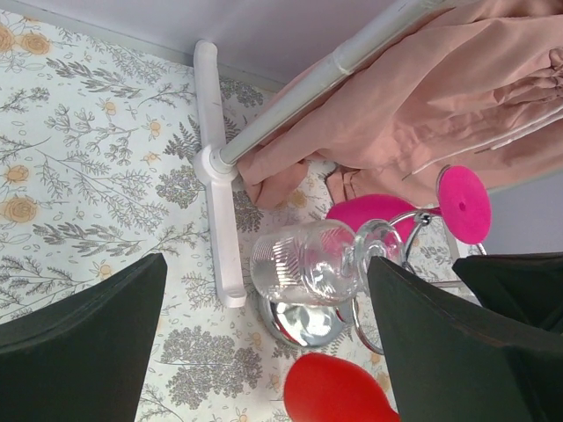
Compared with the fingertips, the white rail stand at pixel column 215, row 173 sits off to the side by 7.3 centimeters left.
